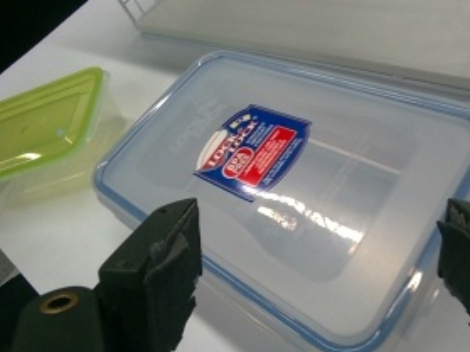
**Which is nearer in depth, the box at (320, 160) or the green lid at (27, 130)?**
the box

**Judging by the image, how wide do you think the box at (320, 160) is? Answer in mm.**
about 121 millimeters

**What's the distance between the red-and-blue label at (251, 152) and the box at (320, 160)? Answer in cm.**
about 3.7 centimeters

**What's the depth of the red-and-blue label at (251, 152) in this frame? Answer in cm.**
about 18.1 centimeters

